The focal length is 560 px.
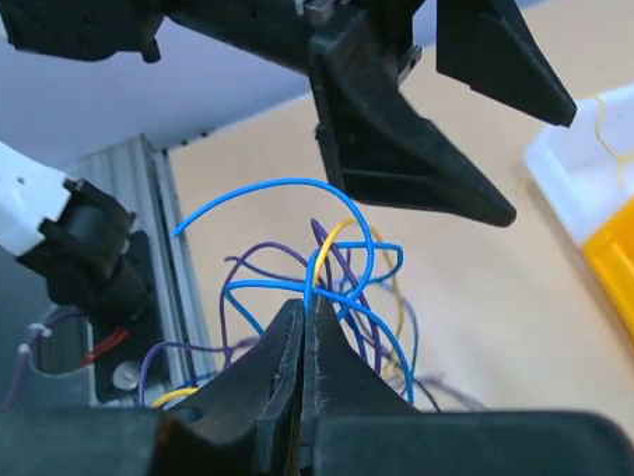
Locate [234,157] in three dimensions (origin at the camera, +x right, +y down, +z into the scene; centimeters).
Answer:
(-10.2, -10.0, 69.1)

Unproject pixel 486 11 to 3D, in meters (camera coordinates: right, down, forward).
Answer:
(0.078, -0.104, 0.250)

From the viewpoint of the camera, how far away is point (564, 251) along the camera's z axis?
0.491 metres

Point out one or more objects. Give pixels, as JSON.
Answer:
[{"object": "cables", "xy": [323, 255]}]

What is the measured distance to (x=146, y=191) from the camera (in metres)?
0.683

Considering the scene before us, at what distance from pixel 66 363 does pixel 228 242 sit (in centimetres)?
19.9

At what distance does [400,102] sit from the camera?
0.733ft

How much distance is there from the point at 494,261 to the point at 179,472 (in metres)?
0.497

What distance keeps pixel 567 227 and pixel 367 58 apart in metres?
0.345

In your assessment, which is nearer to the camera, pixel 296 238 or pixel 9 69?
pixel 296 238

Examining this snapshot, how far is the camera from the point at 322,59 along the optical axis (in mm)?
199

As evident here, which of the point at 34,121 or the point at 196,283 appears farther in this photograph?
the point at 34,121

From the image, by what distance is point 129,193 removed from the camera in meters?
0.690

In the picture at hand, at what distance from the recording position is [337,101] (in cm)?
22.1

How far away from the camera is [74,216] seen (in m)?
0.462

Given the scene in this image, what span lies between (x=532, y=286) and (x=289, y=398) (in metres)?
0.440

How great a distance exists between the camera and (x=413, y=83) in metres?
0.696

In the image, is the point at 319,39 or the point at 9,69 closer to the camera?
the point at 319,39
